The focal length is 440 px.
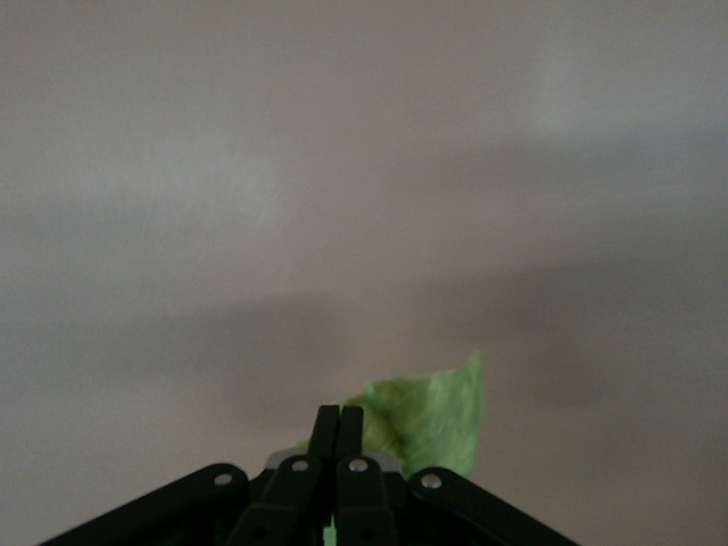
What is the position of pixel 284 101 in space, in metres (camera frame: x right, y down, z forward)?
(-0.058, -0.123, 0.307)

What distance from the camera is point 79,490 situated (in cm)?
38.3

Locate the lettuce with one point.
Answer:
(430,411)

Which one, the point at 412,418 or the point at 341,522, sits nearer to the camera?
the point at 341,522

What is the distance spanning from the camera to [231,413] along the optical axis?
0.361m

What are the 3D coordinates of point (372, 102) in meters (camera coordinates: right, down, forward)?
(0.003, -0.121, 0.305)

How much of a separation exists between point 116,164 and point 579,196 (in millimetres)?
336

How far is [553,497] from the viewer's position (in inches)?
14.56

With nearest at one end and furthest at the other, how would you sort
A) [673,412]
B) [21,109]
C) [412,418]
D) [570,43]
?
[412,418] → [570,43] → [21,109] → [673,412]

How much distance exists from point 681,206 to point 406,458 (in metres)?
0.276

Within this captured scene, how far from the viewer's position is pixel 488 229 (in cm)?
32.2

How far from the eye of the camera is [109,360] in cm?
35.4

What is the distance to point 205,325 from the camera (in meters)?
0.345

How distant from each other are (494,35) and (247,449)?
1.202ft

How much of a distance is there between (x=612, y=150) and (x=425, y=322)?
18.0cm

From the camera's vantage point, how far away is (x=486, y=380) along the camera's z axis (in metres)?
0.347

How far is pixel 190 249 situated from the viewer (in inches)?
13.07

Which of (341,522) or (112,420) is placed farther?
(112,420)
